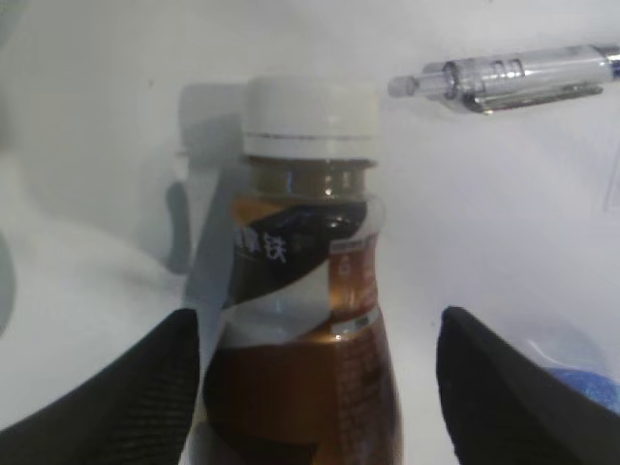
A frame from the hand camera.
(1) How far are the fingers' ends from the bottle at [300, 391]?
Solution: 0.7 inches
